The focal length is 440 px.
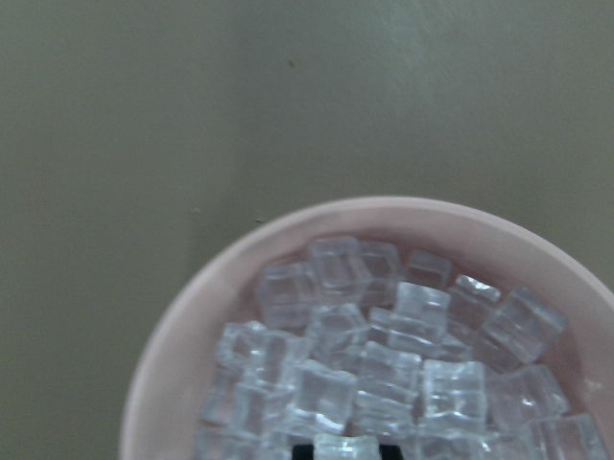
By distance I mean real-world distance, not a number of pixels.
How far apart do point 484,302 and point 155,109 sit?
0.219 meters

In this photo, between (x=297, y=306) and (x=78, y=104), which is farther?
(x=78, y=104)

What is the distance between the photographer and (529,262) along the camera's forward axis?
6.54 inches

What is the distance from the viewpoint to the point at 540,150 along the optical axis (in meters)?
0.254

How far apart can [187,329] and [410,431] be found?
0.103 metres

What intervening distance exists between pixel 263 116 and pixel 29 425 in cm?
23.9

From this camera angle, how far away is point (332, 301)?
20.1 cm

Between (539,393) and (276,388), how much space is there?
11.2cm

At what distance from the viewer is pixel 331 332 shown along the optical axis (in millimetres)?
201

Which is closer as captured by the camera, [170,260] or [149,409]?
[149,409]

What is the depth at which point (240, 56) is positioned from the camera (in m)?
0.273

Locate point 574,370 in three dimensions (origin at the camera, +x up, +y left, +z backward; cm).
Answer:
(-6.0, -11.2, -18.6)

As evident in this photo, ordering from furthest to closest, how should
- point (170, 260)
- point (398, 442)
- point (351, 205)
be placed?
1. point (170, 260)
2. point (398, 442)
3. point (351, 205)

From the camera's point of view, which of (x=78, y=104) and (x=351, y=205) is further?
(x=78, y=104)

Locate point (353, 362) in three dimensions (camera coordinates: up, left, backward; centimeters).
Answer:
(-5.9, -2.0, -19.6)

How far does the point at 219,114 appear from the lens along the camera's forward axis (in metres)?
0.273

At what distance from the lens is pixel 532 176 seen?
254 mm

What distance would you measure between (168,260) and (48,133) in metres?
0.114

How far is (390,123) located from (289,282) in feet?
0.397

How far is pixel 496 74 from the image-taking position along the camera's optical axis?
0.259 meters

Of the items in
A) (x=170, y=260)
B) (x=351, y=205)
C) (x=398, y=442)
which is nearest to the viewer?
(x=351, y=205)

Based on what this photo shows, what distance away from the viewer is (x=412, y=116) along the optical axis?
0.262 m

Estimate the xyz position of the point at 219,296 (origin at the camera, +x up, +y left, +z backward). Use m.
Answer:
(-0.029, 0.038, -0.188)
